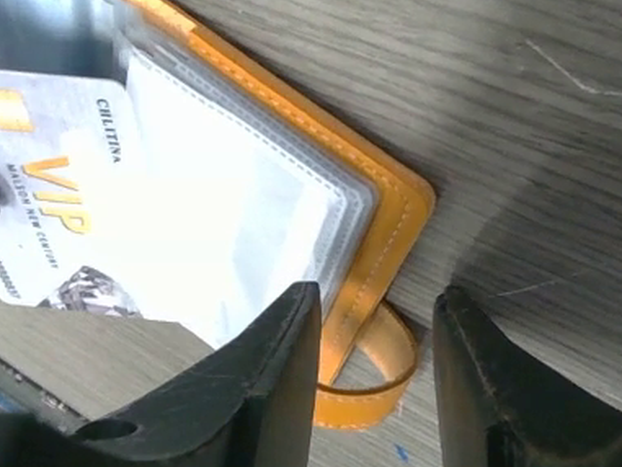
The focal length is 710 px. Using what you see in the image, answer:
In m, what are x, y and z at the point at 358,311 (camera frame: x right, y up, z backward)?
(0.011, -0.017, -0.157)

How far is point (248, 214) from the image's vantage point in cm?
15.1

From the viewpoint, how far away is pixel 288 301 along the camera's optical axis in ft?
0.43

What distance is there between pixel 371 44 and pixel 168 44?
45mm

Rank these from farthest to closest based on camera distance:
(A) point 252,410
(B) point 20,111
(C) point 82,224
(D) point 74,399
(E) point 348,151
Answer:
1. (D) point 74,399
2. (C) point 82,224
3. (B) point 20,111
4. (E) point 348,151
5. (A) point 252,410

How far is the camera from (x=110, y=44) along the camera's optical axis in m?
0.15

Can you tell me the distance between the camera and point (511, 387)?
86mm

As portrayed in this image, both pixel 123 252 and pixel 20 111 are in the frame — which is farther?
pixel 123 252

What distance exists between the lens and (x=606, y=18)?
0.09 meters

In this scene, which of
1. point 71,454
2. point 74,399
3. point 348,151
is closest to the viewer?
point 71,454

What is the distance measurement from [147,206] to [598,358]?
105 millimetres

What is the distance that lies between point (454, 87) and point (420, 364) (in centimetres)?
8.0

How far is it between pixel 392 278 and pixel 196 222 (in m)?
0.05

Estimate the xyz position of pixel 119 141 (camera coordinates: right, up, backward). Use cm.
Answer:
(-4.1, 2.0, -15.8)

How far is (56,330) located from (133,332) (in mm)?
69

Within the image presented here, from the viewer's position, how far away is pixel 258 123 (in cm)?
13.6

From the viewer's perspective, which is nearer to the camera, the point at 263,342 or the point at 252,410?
the point at 252,410

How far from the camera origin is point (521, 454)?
5.9cm

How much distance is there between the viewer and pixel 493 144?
11.5cm

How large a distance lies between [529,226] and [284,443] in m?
0.06

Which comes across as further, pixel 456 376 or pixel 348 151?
pixel 348 151

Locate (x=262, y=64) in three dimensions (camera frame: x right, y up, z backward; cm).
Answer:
(-0.9, 3.3, -13.7)

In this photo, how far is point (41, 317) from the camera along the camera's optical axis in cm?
32.1
